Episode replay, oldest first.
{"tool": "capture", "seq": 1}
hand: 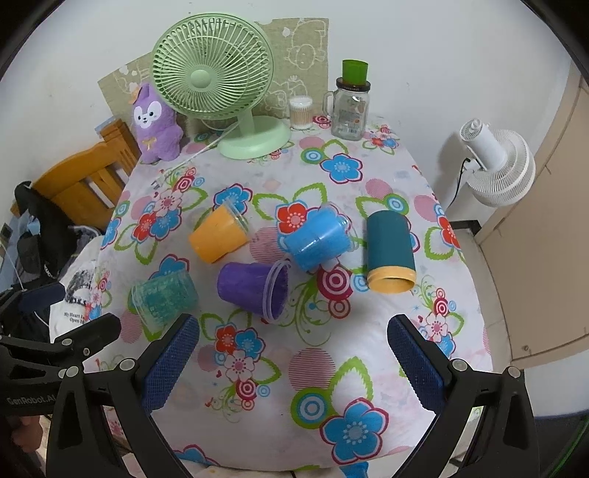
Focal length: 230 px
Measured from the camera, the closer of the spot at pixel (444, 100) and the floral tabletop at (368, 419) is the floral tabletop at (368, 419).
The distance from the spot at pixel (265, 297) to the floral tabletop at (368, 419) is 20.6 cm.
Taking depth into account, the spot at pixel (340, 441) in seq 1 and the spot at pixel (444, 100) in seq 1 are 86.9 cm apart.
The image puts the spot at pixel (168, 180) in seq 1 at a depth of 45.4 cm.
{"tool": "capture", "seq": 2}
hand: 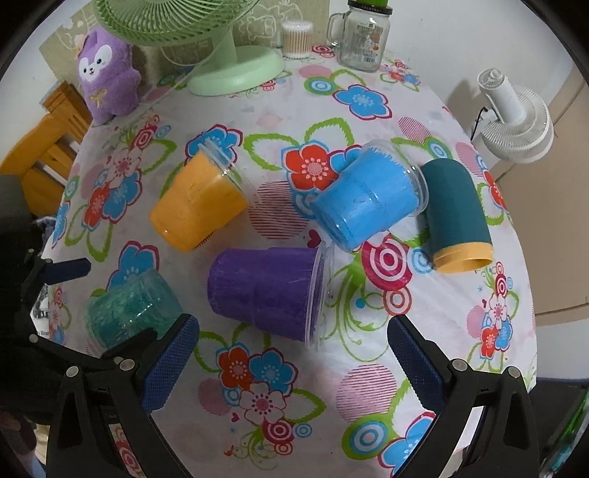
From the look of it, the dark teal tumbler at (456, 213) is 16.0 cm from the camera.
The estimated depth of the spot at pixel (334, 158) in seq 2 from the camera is 23.6 cm.
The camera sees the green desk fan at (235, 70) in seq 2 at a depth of 27.1 cm.
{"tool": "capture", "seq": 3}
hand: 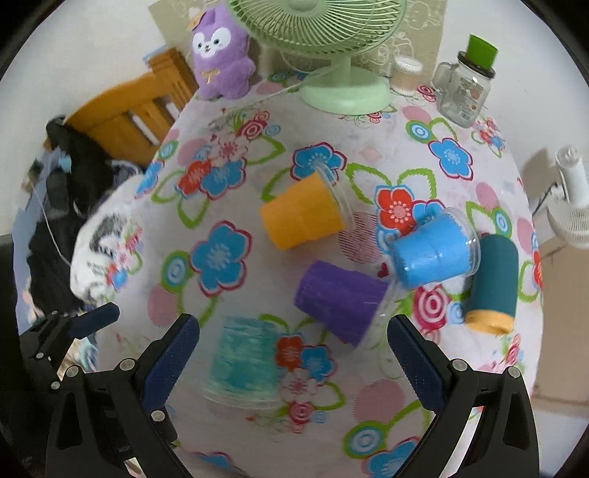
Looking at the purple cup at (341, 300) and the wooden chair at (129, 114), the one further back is the wooden chair.
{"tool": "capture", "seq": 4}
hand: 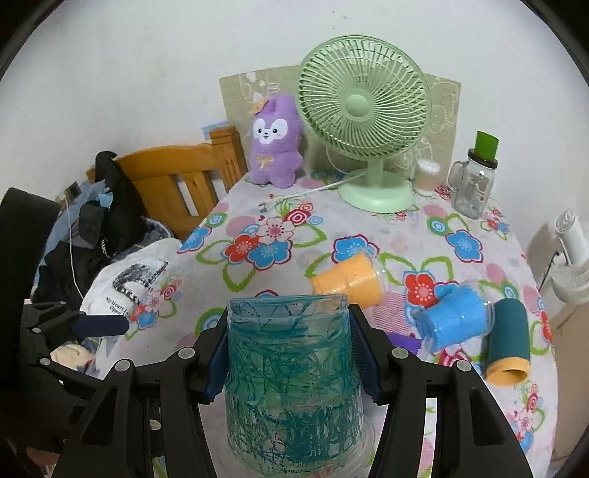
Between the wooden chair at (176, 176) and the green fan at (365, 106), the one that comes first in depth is the green fan.
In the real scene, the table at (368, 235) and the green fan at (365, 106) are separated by 21.7 cm, point to point.
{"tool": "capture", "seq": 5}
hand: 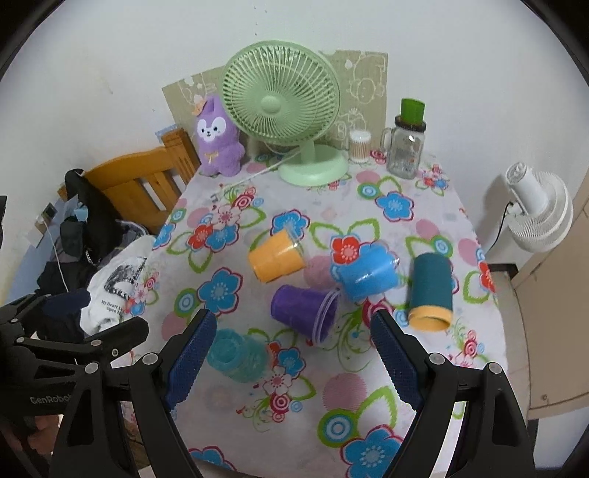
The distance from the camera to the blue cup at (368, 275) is 29.2 cm.
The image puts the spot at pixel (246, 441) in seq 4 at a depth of 6.5 cm.
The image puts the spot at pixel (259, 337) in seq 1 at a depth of 28.3 cm.
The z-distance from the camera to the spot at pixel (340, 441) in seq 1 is 20.6 cm.
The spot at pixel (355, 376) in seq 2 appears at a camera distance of 17.3 cm.
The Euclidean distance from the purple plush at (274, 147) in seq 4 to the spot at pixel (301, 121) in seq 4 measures 9.0 cm.
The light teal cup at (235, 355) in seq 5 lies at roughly 23.1 cm from the camera.
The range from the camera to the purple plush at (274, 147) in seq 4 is 47.5 cm.
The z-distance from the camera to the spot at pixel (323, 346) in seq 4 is 7.6 cm.
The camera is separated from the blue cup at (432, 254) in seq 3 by 18.3 cm.
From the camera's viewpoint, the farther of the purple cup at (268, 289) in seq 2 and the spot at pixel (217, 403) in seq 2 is the spot at pixel (217, 403) in seq 2.
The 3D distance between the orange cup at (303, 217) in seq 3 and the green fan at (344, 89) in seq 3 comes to 29.0 cm.
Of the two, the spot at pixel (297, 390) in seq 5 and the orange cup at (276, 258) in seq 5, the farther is the orange cup at (276, 258) in seq 5.
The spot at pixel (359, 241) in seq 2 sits 17.1 cm from the camera.
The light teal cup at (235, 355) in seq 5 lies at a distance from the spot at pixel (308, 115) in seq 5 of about 36.7 cm.
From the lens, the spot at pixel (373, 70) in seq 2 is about 29.0 cm away.
